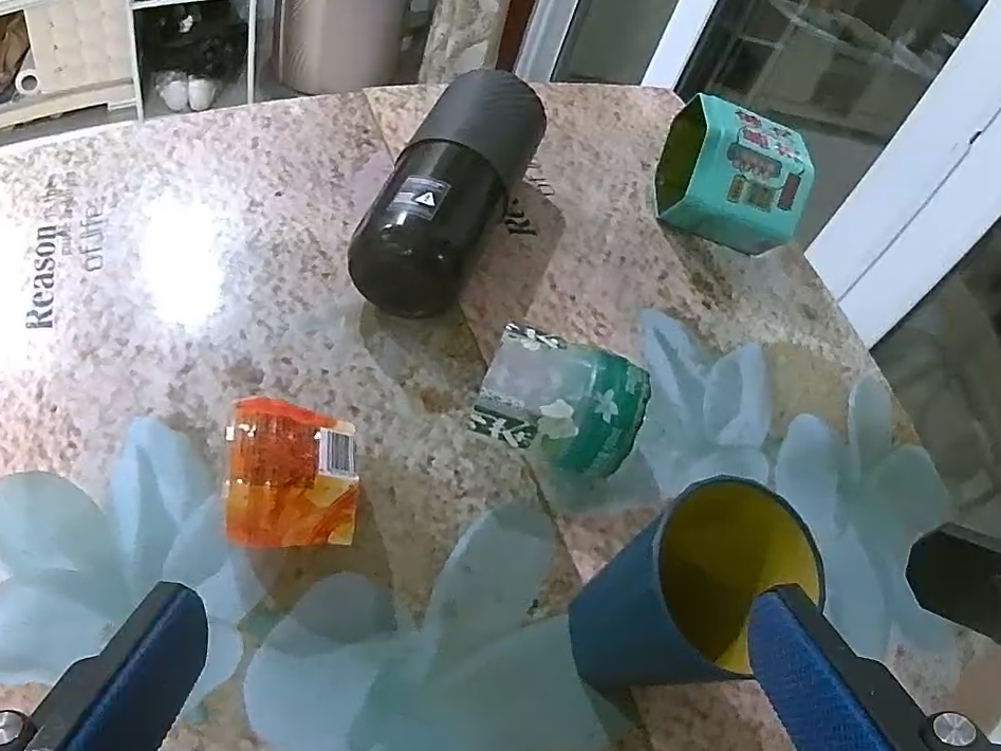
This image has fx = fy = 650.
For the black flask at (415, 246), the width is 67 mm.
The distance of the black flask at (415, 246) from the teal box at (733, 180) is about 238 mm.
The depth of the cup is 222 mm.
